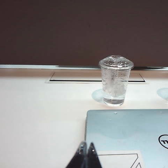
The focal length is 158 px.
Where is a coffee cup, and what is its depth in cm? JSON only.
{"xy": [116, 85], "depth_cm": 42.5}
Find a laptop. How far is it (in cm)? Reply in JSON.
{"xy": [153, 138], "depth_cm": 32.0}
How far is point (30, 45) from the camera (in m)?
0.673
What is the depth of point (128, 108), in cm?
45.2
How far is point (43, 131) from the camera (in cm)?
35.7
